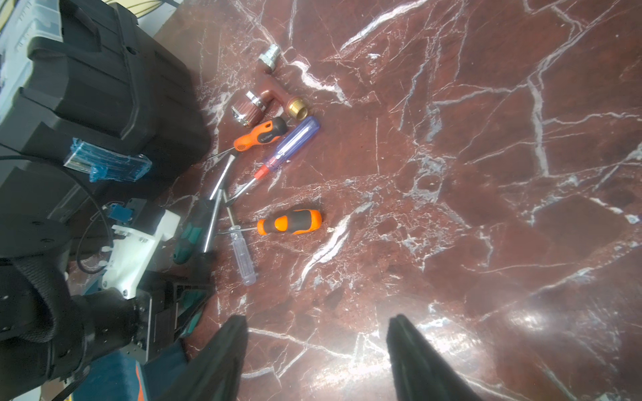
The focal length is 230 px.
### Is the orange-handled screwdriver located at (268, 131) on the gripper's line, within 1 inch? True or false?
false

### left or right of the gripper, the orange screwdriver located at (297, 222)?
left

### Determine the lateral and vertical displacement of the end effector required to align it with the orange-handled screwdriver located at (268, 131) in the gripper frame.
0.062 metres to the left, then 0.031 metres up

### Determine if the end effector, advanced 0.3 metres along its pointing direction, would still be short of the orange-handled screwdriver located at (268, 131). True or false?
false

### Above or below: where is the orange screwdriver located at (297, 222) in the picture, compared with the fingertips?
above

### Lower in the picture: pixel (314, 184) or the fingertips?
the fingertips

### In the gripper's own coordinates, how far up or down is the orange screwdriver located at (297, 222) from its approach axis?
0.046 metres down

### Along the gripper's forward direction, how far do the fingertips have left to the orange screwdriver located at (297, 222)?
0.150 metres

